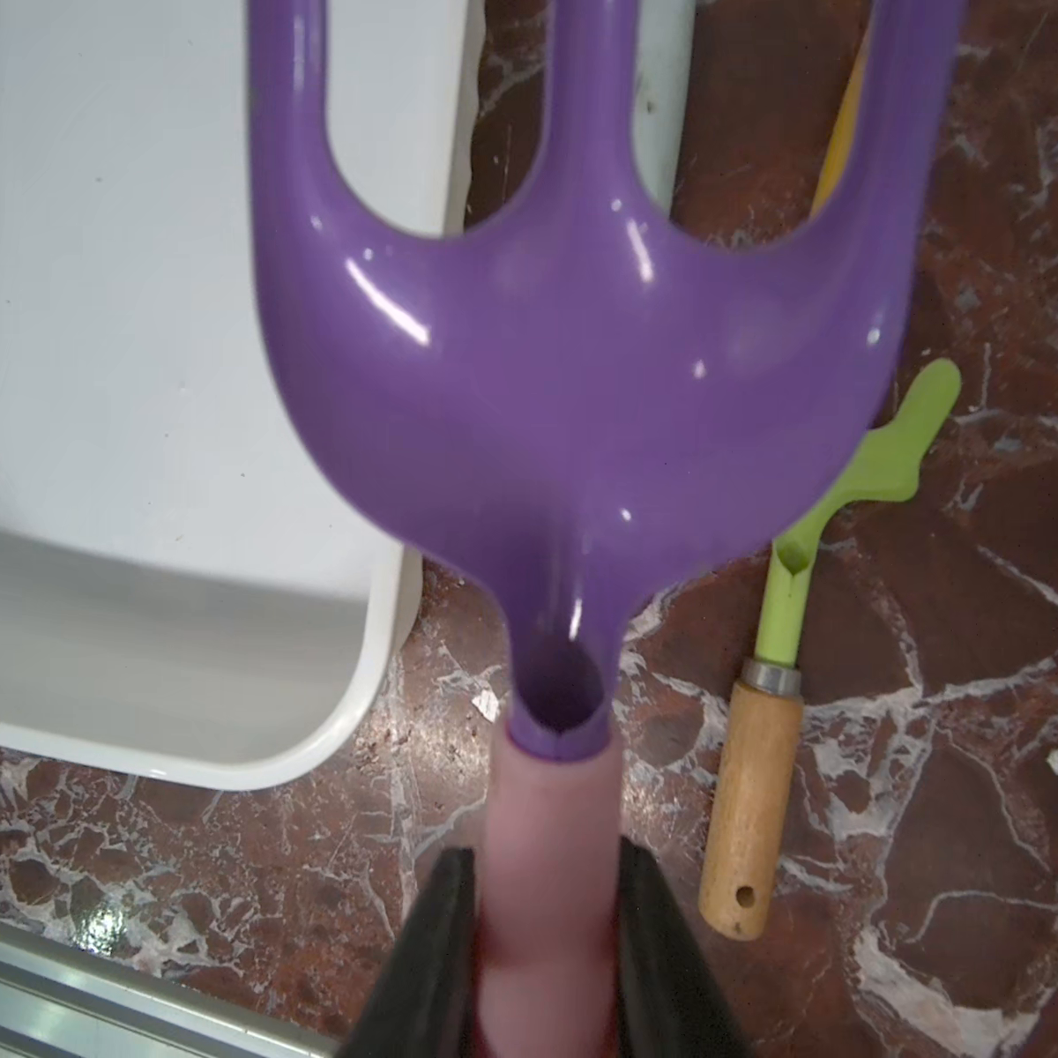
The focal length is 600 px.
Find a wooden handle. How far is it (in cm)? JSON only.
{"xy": [755, 777], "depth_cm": 19.8}
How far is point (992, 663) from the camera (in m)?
0.205
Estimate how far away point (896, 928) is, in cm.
21.6
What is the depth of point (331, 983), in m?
0.251
